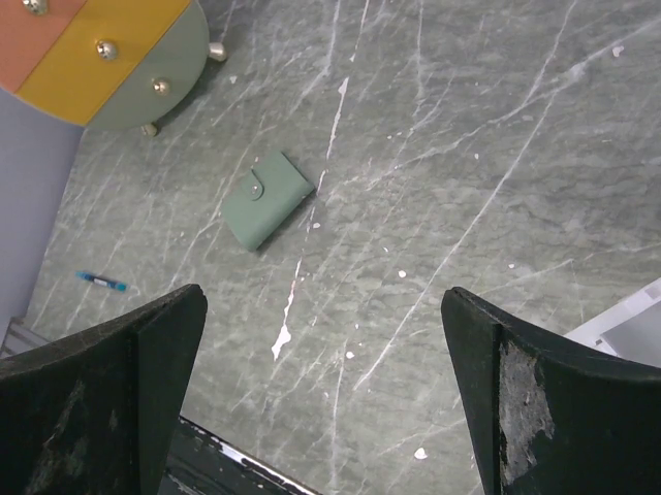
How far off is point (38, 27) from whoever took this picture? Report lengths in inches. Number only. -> 16.3
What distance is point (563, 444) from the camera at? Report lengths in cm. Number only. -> 7.0
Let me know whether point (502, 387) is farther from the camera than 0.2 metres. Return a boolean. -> false
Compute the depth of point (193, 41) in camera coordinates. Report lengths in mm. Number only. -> 509
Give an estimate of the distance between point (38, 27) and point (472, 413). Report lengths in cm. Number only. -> 53.4
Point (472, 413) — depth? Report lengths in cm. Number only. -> 11.8
